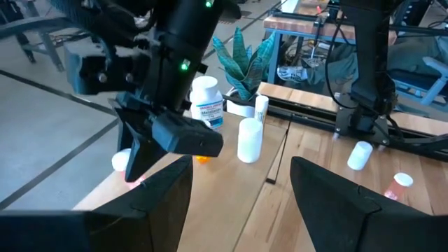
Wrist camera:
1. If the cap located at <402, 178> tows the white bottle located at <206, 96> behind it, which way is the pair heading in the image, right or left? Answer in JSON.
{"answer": "right"}
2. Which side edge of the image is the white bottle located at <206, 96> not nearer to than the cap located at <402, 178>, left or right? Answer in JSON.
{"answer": "right"}
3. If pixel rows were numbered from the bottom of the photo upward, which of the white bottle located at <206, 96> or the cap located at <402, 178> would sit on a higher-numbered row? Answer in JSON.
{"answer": "the white bottle"}
